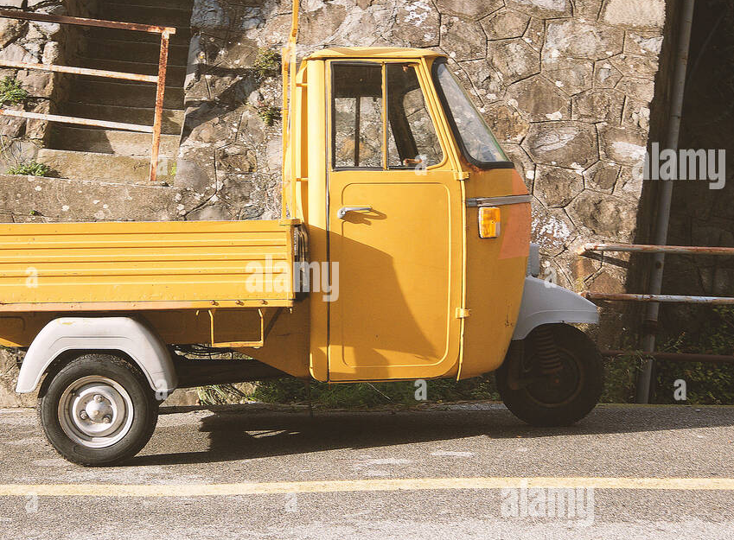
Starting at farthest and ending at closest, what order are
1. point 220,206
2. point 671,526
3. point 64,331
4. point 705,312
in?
1. point 705,312
2. point 220,206
3. point 64,331
4. point 671,526

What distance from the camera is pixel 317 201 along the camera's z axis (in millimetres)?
5596

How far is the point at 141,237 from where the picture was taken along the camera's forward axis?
5.14 meters

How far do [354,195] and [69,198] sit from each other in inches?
113

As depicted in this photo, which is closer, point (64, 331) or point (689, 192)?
point (64, 331)

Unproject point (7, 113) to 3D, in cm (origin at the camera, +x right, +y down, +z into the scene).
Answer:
(-285, -124, 747)

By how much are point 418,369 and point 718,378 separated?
5.16 meters

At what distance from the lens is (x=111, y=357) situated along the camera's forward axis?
5.28 meters

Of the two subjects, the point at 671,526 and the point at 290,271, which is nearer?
the point at 671,526

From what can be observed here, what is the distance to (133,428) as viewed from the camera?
17.3 feet

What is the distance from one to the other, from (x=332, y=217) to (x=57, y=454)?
221cm

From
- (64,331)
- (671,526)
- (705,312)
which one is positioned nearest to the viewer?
(671,526)

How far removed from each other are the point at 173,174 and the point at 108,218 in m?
1.13

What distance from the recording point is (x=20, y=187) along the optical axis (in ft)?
24.0

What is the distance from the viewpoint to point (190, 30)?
1018cm

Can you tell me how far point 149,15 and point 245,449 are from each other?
21.9ft

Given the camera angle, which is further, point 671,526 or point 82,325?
point 82,325

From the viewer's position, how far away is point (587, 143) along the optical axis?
8619 mm

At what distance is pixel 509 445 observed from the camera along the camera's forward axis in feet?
19.1

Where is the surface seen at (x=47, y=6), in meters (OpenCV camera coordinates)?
(-3.13, -2.58, 9.29)

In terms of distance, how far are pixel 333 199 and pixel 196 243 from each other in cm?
89

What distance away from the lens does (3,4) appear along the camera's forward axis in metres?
9.25

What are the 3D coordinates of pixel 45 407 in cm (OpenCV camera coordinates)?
(-179, 76, 519)
